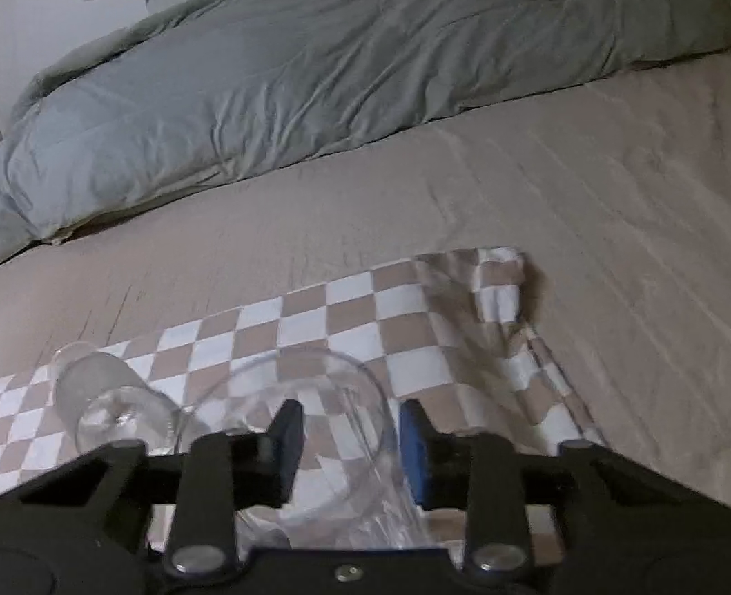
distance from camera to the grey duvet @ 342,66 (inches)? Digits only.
36.2
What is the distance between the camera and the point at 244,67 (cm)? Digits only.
91.3
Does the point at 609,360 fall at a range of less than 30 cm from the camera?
No
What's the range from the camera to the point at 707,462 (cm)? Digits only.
29.3
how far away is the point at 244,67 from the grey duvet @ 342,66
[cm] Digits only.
19.4
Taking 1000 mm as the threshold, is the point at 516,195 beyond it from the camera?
No
